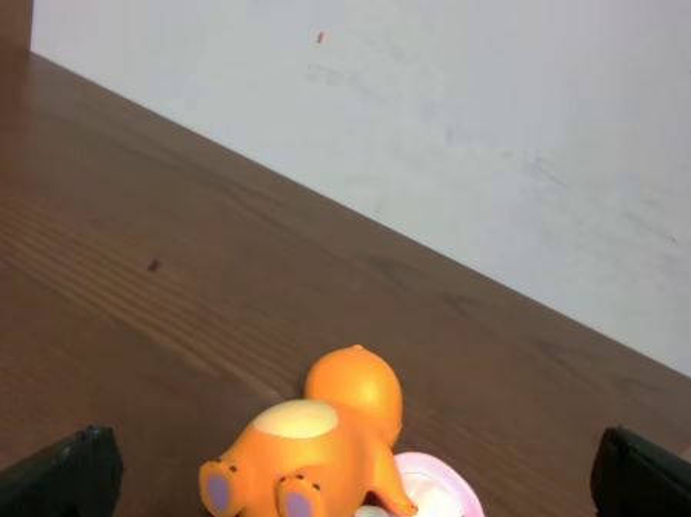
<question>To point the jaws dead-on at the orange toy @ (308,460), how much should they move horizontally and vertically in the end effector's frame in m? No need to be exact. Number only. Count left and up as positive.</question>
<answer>(0.02, -0.09)</answer>
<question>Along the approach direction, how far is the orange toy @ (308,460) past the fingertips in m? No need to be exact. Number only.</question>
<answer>0.09</answer>
